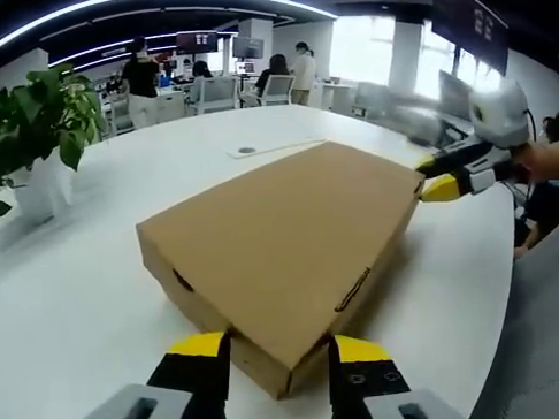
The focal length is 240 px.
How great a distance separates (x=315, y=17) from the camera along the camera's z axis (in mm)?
4225

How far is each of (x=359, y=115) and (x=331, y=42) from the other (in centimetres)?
196.2

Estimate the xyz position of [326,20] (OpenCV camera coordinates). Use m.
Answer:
(1.042, -4.357, 4.230)

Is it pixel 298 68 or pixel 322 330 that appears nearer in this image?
pixel 322 330

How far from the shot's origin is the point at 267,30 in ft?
15.633

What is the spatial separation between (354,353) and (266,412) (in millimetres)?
108

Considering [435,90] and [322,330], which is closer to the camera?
[322,330]

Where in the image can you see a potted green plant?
[36, 136]

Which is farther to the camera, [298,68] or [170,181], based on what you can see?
[298,68]

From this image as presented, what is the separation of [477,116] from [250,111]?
0.995m

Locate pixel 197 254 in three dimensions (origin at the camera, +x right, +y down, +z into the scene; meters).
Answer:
(-0.048, 0.026, 0.135)

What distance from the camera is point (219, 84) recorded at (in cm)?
236.7

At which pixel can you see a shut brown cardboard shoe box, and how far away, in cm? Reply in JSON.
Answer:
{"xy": [282, 241], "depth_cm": 14.6}

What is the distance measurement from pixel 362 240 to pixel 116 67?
273.00 inches

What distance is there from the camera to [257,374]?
0.115 meters

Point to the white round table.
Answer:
[62, 305]

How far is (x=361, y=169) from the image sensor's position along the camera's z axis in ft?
0.835

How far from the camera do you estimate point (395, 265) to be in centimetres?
26.6

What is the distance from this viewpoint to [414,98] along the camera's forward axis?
3586 mm

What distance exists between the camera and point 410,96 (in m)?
3.635
